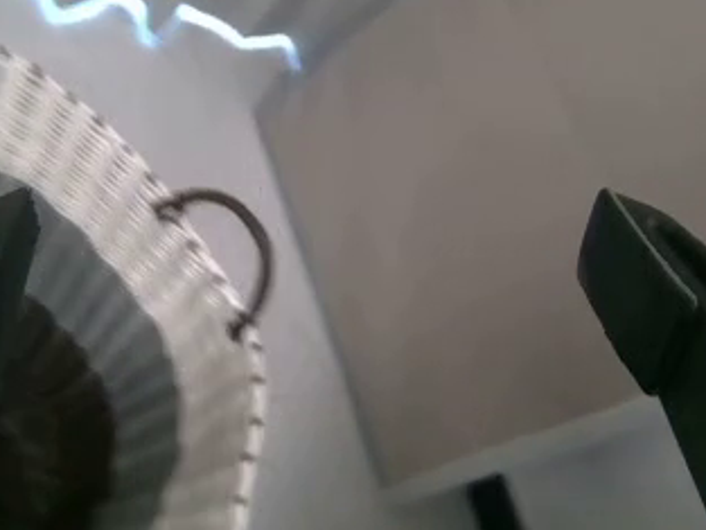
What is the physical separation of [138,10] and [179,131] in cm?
27.3

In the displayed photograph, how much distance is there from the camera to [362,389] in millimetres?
1315

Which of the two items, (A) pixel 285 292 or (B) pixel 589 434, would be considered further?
(A) pixel 285 292

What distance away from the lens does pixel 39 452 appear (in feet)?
2.854

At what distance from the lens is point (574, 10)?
3.627 feet

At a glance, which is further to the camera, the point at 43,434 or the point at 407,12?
the point at 407,12

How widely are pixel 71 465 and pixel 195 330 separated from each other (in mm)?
289

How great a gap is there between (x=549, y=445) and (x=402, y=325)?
304 millimetres

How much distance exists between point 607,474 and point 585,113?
1.840ft

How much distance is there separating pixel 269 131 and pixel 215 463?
97.0 centimetres

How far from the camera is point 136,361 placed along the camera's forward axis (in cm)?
80.6

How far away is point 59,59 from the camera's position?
1.236m

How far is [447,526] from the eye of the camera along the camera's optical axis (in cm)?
136.4

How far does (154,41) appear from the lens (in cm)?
141.3

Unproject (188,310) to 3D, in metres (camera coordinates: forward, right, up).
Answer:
(0.710, -0.164, -0.044)

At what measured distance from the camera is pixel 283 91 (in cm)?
148.7

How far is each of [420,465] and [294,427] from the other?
215mm

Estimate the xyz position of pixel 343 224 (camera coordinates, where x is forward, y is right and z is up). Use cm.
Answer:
(135.9, -2.2, 7.7)

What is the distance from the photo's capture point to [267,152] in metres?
1.493

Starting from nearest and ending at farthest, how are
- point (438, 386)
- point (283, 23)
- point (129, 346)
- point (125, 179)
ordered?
point (125, 179), point (129, 346), point (438, 386), point (283, 23)

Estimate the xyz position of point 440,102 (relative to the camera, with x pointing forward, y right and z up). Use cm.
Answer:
(124.3, 14.2, 27.4)

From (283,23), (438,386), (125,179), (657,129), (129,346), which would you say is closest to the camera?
(125,179)

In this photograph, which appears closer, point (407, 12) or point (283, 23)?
point (407, 12)
